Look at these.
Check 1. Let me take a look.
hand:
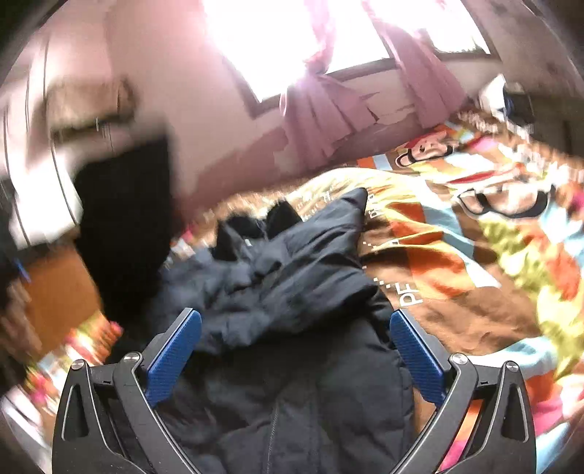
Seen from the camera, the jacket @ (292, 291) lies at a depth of 24.2 cm.
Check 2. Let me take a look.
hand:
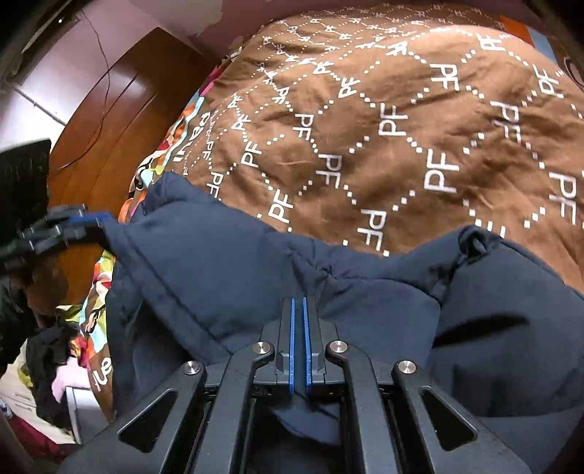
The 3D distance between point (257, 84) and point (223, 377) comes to 39.6 cm.
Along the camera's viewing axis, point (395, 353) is 9.1 cm out.
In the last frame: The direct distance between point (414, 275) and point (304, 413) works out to 8.9 cm.
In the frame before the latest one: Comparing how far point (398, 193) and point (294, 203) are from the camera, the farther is point (294, 203).
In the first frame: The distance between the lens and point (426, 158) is 79.4 cm.
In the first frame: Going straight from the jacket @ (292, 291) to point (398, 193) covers 30.9 cm.
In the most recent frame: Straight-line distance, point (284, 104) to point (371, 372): 28.8 cm.
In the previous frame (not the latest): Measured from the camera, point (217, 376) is 20.0 cm away.
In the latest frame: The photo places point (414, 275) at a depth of 11.0 cm.
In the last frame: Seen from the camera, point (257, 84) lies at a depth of 30.3 cm.
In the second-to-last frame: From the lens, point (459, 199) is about 36.9 cm away.
